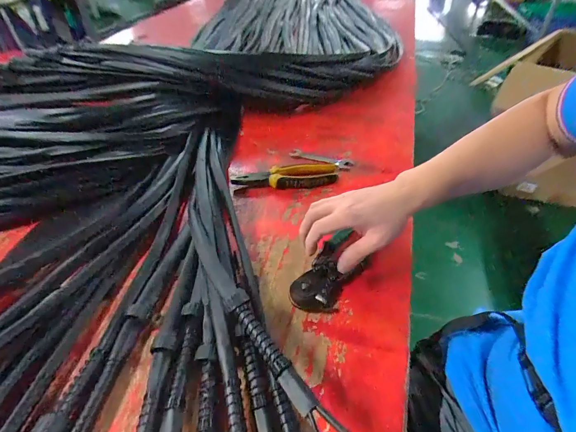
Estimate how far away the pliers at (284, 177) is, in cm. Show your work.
Opposite edges: (229, 181), (338, 174)
Physical size across the view ≈ 20.8 cm
Size in pixels = √((338 - 229)² + (181 - 174)²) = 109 px
Focal length ≈ 330 px
Depth = focal length · physical size / size in pixels = 330 · 20.8 / 109 = 63.0 cm
